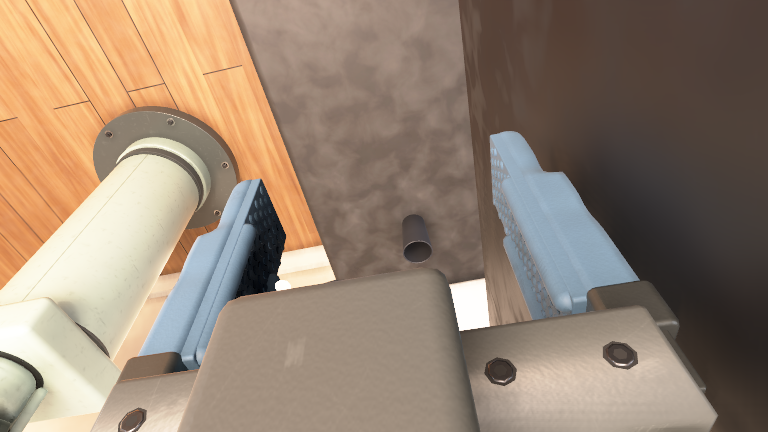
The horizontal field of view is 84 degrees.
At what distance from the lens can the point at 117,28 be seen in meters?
1.272

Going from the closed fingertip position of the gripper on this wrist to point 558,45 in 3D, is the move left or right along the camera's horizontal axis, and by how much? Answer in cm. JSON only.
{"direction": "right", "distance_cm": 5.2}

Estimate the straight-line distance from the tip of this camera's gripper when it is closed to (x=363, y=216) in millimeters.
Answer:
643

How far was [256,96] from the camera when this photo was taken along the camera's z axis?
1.410 metres

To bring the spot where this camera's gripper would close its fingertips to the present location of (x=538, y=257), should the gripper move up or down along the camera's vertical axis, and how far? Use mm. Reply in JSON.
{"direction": "down", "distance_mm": 20}

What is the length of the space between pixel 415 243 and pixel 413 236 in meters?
0.058

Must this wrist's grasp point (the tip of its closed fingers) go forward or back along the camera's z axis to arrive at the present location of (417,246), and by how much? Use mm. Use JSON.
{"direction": "forward", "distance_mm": 631}

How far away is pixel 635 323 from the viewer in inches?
2.67

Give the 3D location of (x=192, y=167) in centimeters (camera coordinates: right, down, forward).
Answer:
(-63.9, -16.2, 143.2)

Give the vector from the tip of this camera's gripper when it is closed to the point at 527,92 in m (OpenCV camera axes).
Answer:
(0.056, -0.037, 0.006)

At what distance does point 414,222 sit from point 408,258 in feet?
0.219

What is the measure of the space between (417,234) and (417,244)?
5.3 centimetres

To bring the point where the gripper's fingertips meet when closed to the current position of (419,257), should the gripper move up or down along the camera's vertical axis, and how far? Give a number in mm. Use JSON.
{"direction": "down", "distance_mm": 84}

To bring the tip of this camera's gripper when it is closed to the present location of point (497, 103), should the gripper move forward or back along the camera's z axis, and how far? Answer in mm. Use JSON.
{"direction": "forward", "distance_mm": 60}

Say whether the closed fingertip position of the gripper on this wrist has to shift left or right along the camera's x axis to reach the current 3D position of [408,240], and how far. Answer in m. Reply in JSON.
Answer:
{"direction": "right", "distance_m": 0.043}

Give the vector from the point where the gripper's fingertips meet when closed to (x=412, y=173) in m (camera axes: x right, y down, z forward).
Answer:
(0.051, -0.064, 0.592)

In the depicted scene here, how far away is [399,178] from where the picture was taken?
75.5 centimetres

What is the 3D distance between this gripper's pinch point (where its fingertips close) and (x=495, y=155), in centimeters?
4.3

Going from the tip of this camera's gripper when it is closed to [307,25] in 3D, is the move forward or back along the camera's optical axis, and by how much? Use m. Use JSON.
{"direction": "forward", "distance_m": 0.444}

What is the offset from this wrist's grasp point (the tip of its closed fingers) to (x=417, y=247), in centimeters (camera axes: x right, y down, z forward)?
(6.3, 6.8, 62.9)
